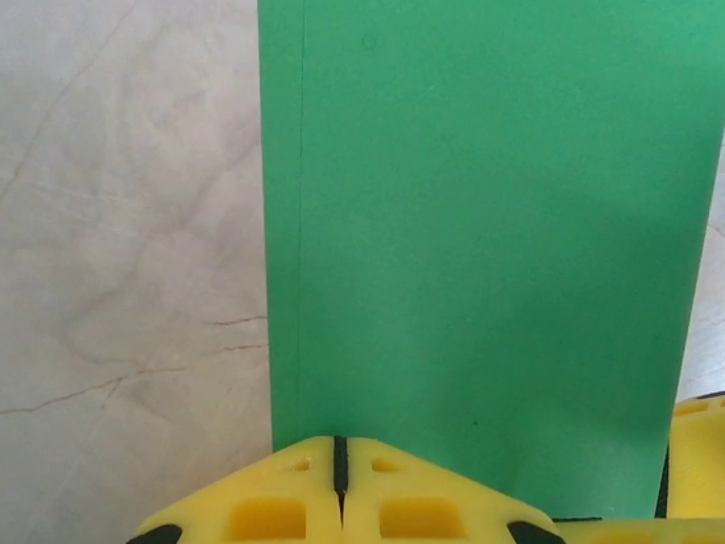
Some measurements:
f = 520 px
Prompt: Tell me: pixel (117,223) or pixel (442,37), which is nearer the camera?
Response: pixel (117,223)

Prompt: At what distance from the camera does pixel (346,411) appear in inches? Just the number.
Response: 3.7

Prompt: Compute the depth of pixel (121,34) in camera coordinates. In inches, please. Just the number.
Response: 2.5

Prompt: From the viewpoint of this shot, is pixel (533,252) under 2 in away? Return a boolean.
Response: false

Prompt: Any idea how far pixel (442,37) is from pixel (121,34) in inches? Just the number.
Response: 2.1

